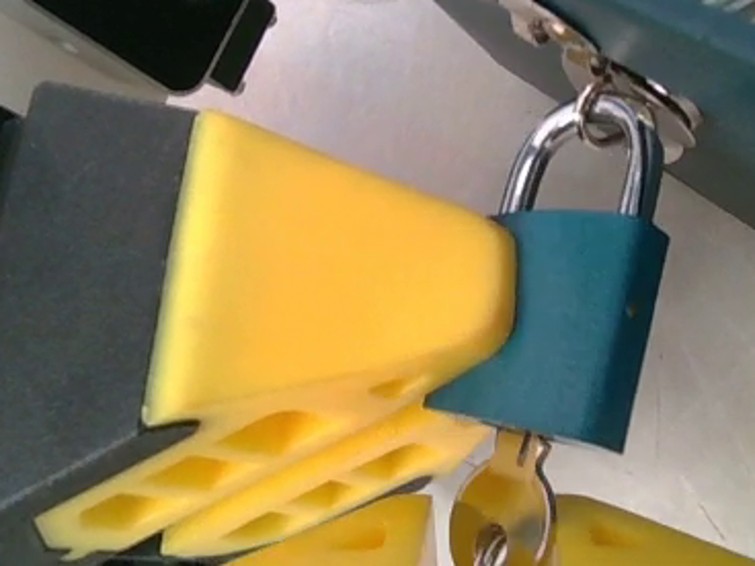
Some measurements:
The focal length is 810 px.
Moving the padlock away from the photo's centre by pushing: which side is the pusher on, right or left?

left

Where should a highlight box go to cover the padlock, left or right?

right

Would the centre of the photo get closer to the key seen at 503,501 if the key seen at 503,501 were nudged slightly leftward?

yes

